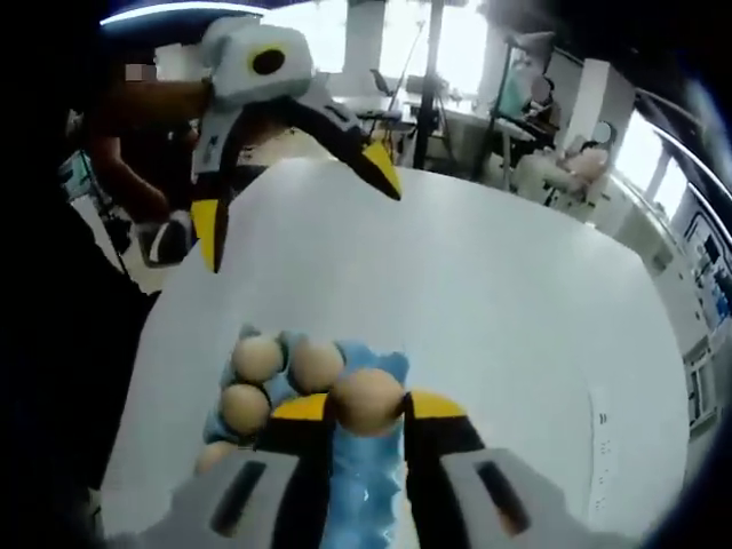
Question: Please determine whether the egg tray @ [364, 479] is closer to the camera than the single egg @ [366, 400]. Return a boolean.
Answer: False

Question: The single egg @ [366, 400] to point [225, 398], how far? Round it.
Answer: 10 cm.

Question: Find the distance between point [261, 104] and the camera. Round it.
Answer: 14 cm.

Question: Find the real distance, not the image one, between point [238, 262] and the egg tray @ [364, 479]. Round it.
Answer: 27 cm.

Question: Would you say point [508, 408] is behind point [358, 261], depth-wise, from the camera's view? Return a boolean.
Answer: False

